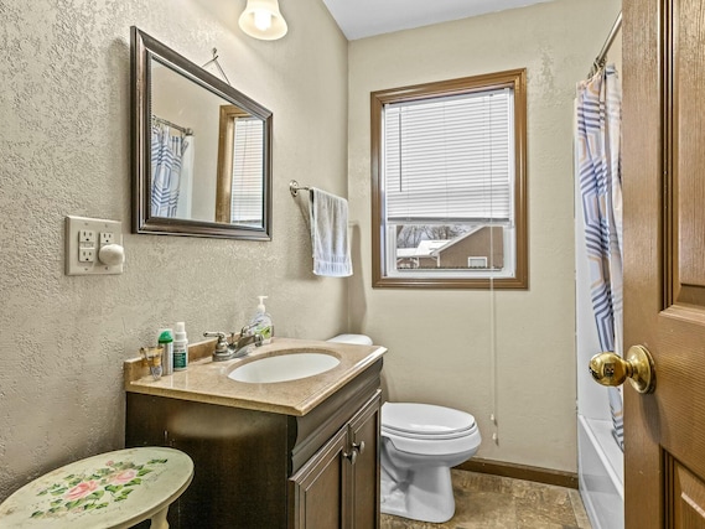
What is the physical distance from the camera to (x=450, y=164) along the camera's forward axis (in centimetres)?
226

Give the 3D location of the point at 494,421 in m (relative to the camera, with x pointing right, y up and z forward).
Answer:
(0.78, -0.85, 2.11)

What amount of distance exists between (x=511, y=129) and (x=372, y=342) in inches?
56.4

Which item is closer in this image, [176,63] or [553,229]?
[176,63]

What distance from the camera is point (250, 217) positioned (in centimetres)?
151

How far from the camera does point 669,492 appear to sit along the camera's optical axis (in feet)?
1.75

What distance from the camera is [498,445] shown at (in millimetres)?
2107

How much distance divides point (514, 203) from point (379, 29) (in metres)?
1.29

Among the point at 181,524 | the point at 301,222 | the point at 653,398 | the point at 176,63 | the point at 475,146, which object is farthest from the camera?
the point at 475,146

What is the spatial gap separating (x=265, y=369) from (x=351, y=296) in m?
1.11

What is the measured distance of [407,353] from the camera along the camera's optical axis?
228 centimetres

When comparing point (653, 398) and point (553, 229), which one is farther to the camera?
point (553, 229)

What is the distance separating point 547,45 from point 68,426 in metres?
2.52

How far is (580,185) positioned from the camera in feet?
5.81

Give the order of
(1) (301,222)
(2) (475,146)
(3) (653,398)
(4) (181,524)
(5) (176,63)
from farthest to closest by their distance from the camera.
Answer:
1. (2) (475,146)
2. (1) (301,222)
3. (5) (176,63)
4. (4) (181,524)
5. (3) (653,398)

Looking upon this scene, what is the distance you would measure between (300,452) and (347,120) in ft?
6.59

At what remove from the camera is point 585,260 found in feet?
6.10

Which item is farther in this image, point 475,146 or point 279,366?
point 475,146

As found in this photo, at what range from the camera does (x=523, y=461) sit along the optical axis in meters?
2.06

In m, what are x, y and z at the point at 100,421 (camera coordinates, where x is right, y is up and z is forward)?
(-0.61, -0.38, 0.98)

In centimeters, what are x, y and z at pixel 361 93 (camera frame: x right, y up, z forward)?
(6, 104, 240)

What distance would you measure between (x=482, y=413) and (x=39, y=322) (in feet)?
6.56

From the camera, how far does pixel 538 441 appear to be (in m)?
2.04
